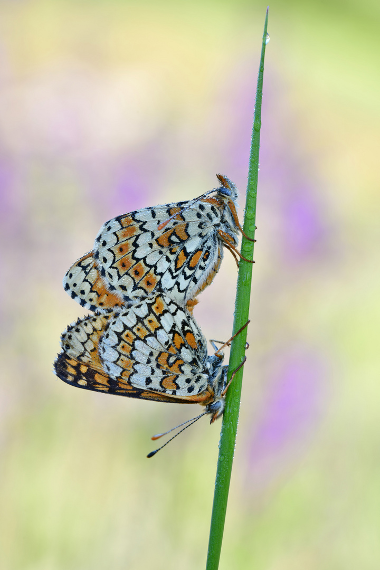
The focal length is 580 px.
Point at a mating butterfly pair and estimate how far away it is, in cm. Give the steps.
Pixel: (151, 303)
Opposite edges: (119, 393), (218, 176)
Size in pixels = √((218 − 119)² + (393 − 176)²) = 239 px
Actual size ≈ 3.2 cm
Distance = focal length × actual size / size in pixels = 580 × 3.2 / 239 = 7.8 cm
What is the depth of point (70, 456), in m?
0.120
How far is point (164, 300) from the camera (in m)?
0.077
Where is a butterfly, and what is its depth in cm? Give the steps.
Pixel: (157, 251)
Opposite edges: (70, 294), (236, 215)
Size in pixels = √((236 − 70)² + (294 − 215)²) = 184 px
Actual size ≈ 2.5 cm
Distance = focal length × actual size / size in pixels = 580 × 2.5 / 184 = 7.9 cm
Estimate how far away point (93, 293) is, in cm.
8.1
